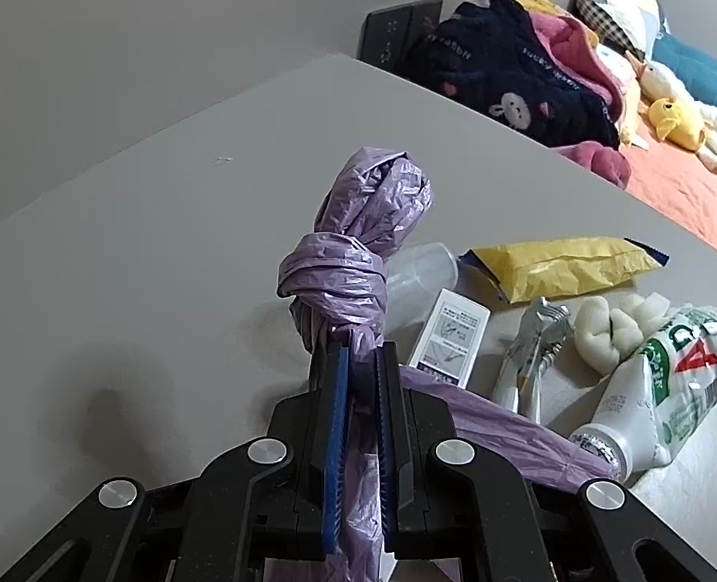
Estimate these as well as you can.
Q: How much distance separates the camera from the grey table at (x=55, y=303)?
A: It's 212 mm away.
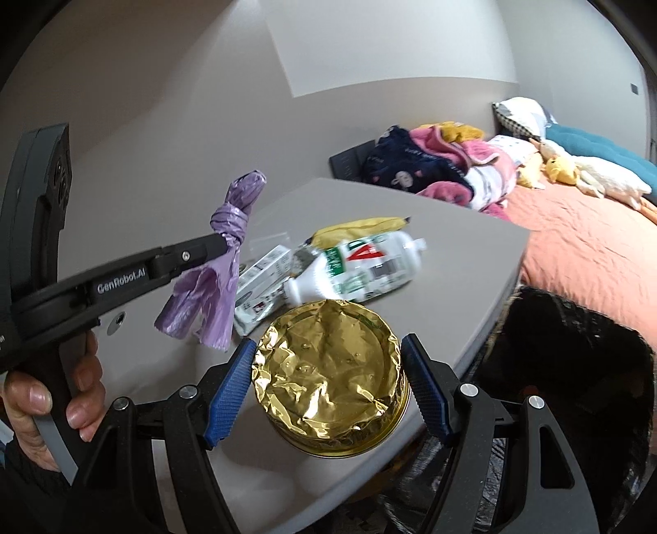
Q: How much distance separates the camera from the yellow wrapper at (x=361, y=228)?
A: It's 344 mm away.
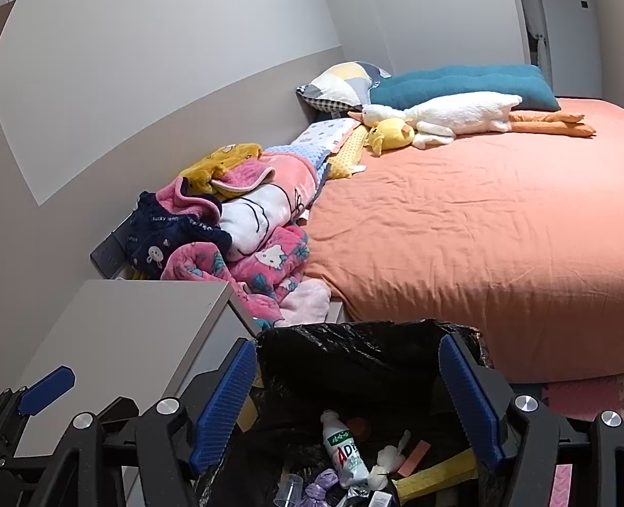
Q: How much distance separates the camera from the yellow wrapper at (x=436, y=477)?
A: It's 328 mm away.
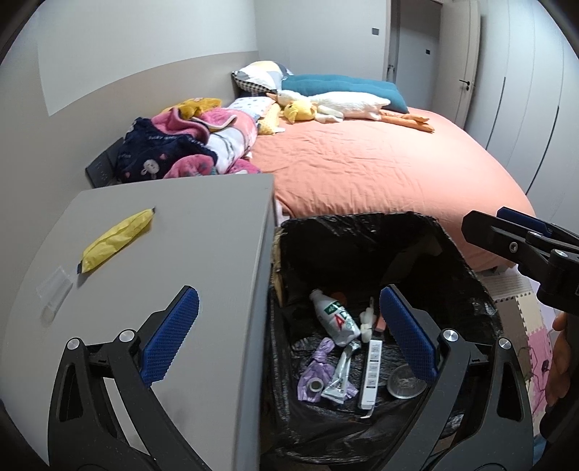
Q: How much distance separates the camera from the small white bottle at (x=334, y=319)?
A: It's 427 mm away.
